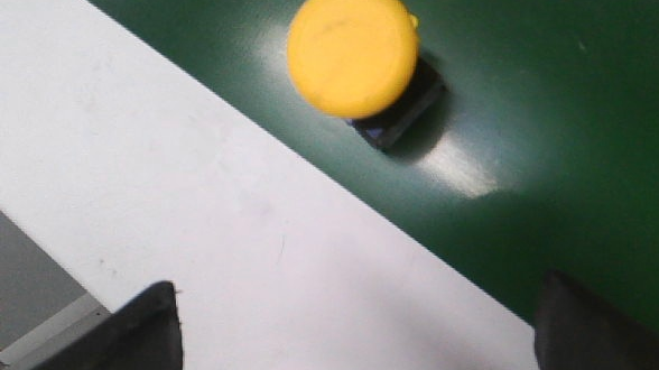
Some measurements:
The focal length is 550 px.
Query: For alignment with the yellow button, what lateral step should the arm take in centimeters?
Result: Left: 0.4 cm
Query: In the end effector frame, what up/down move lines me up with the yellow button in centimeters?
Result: Up: 5.0 cm
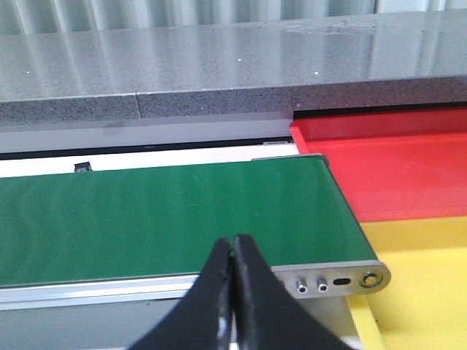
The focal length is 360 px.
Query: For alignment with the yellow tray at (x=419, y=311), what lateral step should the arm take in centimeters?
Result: Right: 14.2 cm
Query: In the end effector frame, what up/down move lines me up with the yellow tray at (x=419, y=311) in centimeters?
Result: Down: 13.4 cm
